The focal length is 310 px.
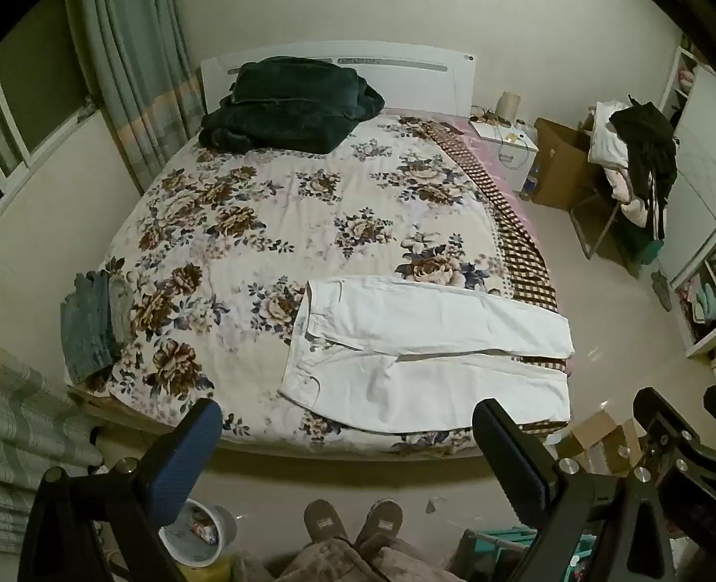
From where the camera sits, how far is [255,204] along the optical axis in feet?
3.441

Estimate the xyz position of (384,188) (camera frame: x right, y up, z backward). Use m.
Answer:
(0.105, 0.399, -1.140)

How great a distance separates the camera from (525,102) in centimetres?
168.6

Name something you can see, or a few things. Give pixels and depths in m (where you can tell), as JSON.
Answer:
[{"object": "floral bed", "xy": [254, 232], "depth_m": 0.962}, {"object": "dark green blanket", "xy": [289, 108], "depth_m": 1.273}, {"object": "bucket", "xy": [204, 531]}, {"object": "nightstand", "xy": [508, 148], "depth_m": 1.673}]

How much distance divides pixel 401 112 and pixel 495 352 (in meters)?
1.594

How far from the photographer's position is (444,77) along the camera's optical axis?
1.577m

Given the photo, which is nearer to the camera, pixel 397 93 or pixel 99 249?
pixel 99 249

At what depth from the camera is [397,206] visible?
1073 millimetres

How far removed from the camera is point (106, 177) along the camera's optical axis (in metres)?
1.048

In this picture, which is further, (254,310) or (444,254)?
(444,254)

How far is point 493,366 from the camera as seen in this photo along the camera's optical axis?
29.17 inches

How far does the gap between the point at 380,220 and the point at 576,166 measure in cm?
174.3

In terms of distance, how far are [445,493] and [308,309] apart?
84.7 centimetres

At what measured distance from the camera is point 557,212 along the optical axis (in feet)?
6.568

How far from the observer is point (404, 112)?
169.9cm

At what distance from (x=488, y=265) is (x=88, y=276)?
1277 millimetres

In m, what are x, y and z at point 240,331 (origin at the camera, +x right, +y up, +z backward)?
(-0.313, -0.104, -0.763)
